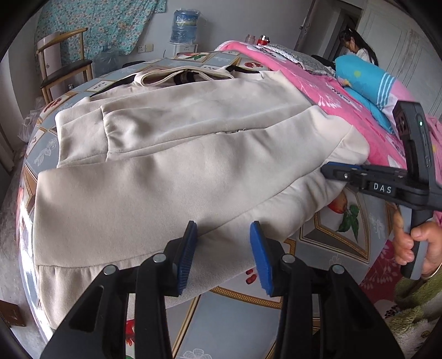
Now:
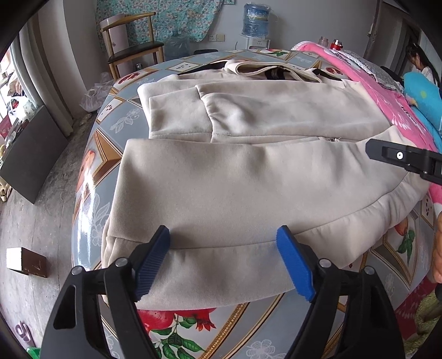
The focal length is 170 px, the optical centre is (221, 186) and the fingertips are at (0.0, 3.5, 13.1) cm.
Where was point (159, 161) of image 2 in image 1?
[60, 189]
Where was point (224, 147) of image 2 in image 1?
[112, 164]
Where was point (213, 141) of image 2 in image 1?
[107, 161]
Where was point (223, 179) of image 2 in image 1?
[113, 196]
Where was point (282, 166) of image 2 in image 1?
[171, 171]
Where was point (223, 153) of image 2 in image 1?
[112, 170]
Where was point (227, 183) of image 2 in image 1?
[117, 199]
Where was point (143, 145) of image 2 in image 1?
[47, 176]
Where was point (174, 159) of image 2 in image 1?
[70, 185]
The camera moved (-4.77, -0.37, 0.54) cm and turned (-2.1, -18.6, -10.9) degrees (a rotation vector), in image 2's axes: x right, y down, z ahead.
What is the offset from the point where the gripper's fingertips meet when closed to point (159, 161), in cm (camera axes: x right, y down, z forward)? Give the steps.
In image 1: (60, 189)
Lens distortion: too large to triangulate
Depth ≈ 13.5 cm
Right of the camera ≈ -5.1 cm
Down from the camera ≈ -2.1 cm
From the fingertips = (right, down, depth) − fingertips = (-5.1, -2.1, 13.5) − (0.0, 3.5, 13.1) = (-5.1, -5.6, 0.4) cm
Would the fingertips close on that exact spot? no
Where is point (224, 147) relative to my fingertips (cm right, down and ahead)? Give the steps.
In image 1: (112, 164)
Lens distortion: too large to triangulate
Depth ≈ 14.9 cm
Right of the camera = (x − centre x) × depth / focal length = (224 − 221) × 14.9 / 170 = 0.3 cm
Down from the camera = (y − centre y) × depth / focal length = (147 − 186) × 14.9 / 170 = -3.4 cm
From the fingertips = (right, down, depth) − fingertips = (0.3, -3.4, 14.9) − (0.0, 3.5, 13.1) = (0.3, -6.9, 1.8) cm
Would the fingertips close on that exact spot? no
